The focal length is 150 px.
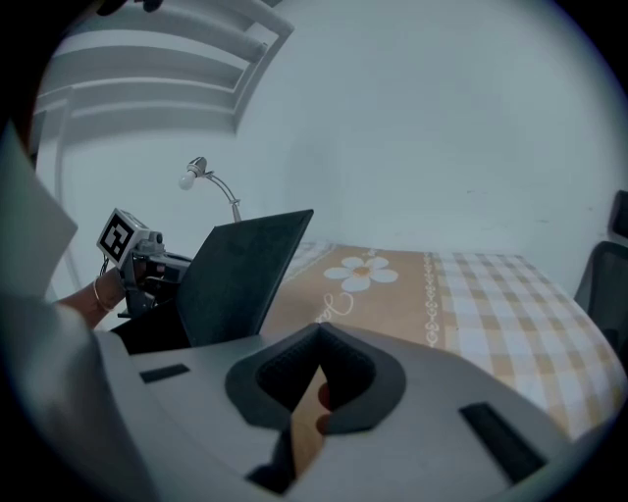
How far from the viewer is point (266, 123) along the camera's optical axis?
21.84 inches

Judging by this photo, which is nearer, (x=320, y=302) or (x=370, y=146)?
(x=320, y=302)

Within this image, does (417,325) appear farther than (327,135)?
No

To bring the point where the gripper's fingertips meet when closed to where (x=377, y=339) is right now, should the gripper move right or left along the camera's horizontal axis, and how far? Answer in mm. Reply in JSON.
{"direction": "right", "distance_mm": 42}

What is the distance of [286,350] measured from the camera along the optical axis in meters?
0.070

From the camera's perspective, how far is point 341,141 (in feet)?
1.404

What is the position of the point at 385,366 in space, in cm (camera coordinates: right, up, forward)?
(3.0, -5.2, 5.3)

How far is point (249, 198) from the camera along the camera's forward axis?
787 mm

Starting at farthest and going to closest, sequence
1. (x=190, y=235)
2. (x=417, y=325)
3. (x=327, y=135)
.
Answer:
(x=190, y=235), (x=327, y=135), (x=417, y=325)

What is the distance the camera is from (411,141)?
1.056 ft

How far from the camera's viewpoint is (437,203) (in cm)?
34.4

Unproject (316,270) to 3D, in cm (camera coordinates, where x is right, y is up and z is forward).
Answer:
(-0.5, -5.4, 40.3)

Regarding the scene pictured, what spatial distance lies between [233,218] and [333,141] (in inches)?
25.66

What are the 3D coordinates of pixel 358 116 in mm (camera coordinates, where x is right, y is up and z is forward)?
(129, 433, 367)

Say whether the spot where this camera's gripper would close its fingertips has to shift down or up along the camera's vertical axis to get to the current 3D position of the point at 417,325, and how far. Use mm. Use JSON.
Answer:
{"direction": "down", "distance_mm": 52}

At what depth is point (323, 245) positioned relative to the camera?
57.3 centimetres

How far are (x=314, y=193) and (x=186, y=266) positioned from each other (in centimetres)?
48.8

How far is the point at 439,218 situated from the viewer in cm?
35.3

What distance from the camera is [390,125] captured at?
1.097ft

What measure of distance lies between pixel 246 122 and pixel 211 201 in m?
0.486

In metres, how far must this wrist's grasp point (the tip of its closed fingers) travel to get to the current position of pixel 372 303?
0.170

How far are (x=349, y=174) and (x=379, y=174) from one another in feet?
0.322

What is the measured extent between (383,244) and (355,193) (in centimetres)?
19.6

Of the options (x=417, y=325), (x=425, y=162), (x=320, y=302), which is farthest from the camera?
(x=425, y=162)

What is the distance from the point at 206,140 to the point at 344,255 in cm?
93.5

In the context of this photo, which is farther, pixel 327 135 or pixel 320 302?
pixel 327 135

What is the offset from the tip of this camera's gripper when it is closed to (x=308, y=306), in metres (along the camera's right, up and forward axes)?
(-0.011, -0.050, 0.154)
